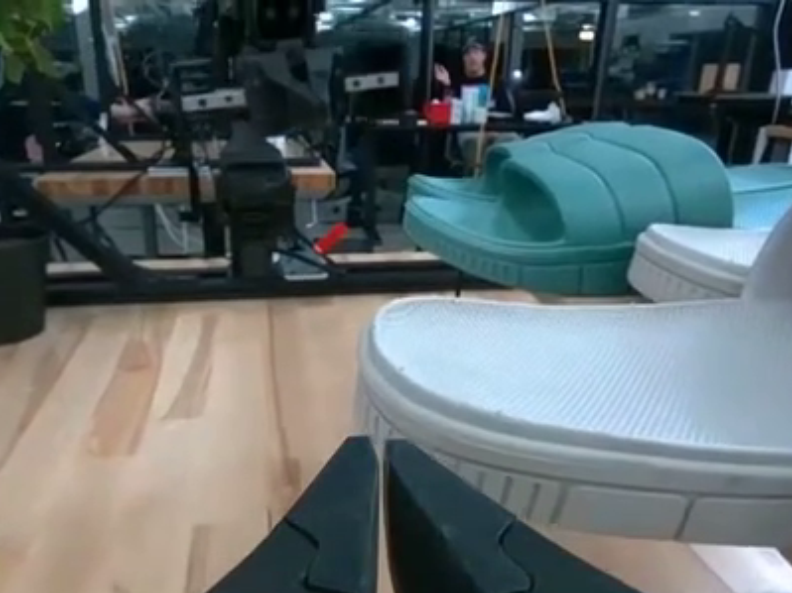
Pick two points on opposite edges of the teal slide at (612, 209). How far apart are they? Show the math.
Real span ~ 18.6 cm
Opposite edges: (407, 209), (757, 209)
Span in pixels = 757 - 407 = 350 px
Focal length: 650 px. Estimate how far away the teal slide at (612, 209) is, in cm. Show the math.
Distance from the camera = focal length * real span / span in pixels = 650 * 18.6 / 350 = 34.5 cm
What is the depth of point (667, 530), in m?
0.133
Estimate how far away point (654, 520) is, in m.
0.133
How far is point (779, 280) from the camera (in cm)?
20.2
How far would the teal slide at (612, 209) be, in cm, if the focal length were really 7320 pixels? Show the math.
Distance from the camera = focal length * real span / span in pixels = 7320 * 18.6 / 350 = 389.0 cm
